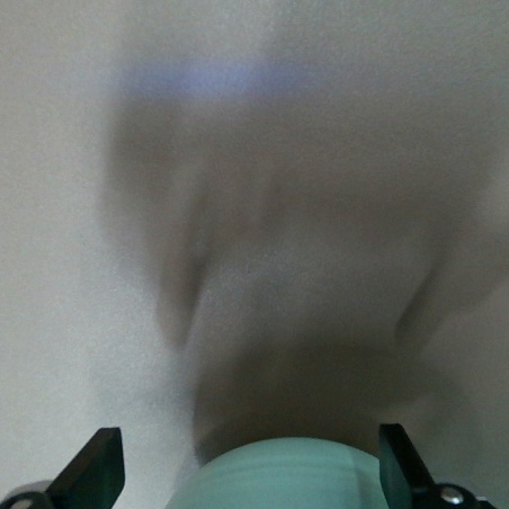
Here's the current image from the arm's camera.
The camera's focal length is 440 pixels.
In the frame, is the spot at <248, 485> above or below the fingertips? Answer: Below.
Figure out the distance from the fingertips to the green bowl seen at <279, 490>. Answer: Around 0.025 m.
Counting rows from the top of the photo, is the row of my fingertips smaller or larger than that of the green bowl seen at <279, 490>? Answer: Smaller.
